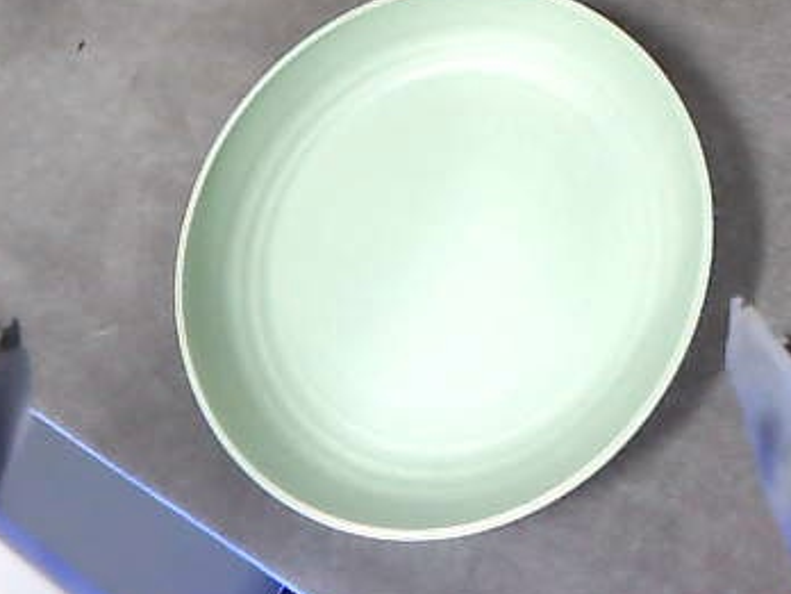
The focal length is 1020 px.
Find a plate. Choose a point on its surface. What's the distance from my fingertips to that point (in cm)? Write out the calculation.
Where the fingertips would meet: at (390, 347), depth: about 13.4 cm
Plate: at (446, 262), depth: about 37.5 cm
Ahead = object depth - fingertip depth = 37.5 - 13.4 = 24.1 cm
Right of the fingertips: about 2.0 cm
Down from the fingertips: about 1.6 cm
Straight-line distance = sqrt(ahead^2 + right^2 + down^2) = sqrt(24.1^2 + 2.0^2 + 1.6^2) = 24.2 cm
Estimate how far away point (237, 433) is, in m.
0.36
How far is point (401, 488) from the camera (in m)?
0.34
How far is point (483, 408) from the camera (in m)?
0.35
